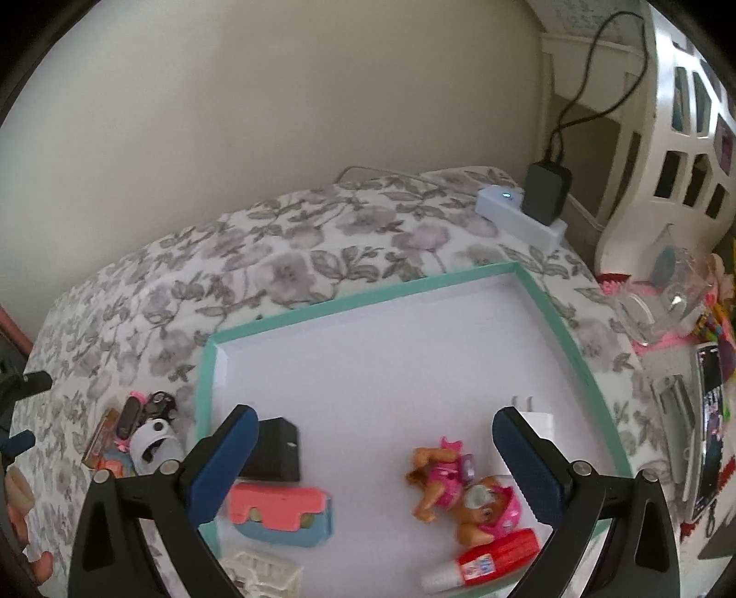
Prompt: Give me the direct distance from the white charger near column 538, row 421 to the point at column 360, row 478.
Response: 4.9 inches

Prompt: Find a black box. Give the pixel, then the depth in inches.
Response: column 276, row 448, 6.4 inches

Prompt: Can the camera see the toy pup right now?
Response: yes

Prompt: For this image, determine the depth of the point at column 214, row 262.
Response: 13.4 inches

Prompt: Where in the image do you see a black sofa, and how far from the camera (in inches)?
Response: black sofa not visible

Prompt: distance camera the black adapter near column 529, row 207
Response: 10.4 inches

